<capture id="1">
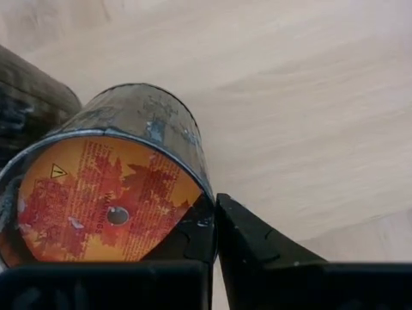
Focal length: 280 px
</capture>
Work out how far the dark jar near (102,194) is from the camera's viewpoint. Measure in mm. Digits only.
105
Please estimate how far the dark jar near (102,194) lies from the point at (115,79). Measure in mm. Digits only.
125
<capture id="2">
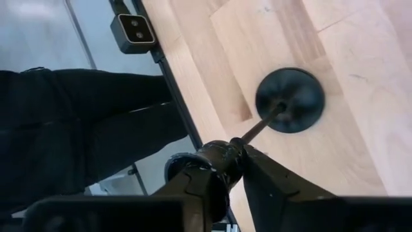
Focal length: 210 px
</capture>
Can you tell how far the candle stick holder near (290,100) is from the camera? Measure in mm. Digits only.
205
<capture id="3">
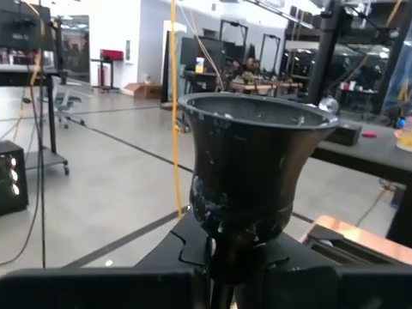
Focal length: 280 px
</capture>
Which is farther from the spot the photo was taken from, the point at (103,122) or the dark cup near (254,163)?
point at (103,122)
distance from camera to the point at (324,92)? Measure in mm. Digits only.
956
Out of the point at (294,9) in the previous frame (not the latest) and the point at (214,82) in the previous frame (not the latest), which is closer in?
point at (294,9) in the previous frame (not the latest)
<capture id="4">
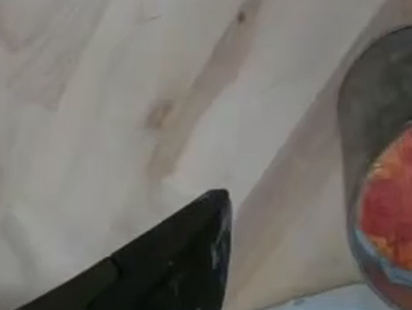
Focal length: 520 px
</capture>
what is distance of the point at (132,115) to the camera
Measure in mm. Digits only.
249
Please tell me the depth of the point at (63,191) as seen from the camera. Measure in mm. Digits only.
278
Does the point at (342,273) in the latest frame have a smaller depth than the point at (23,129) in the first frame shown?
nope
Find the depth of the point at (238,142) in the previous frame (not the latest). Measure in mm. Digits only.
63
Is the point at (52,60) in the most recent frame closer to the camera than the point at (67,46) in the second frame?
yep
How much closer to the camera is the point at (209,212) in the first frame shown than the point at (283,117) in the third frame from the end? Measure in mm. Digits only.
127
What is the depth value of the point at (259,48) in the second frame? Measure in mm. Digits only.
218
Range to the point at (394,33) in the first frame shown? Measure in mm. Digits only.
200
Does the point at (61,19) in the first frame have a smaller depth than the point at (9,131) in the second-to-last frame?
yep
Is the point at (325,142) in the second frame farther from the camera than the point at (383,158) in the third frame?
nope
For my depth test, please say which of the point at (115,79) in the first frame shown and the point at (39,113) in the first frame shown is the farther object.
point at (115,79) in the first frame shown
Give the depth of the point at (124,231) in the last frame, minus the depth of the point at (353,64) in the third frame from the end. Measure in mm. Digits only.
103
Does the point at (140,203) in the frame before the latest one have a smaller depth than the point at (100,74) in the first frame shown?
nope
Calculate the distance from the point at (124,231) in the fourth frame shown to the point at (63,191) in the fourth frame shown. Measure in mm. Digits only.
36
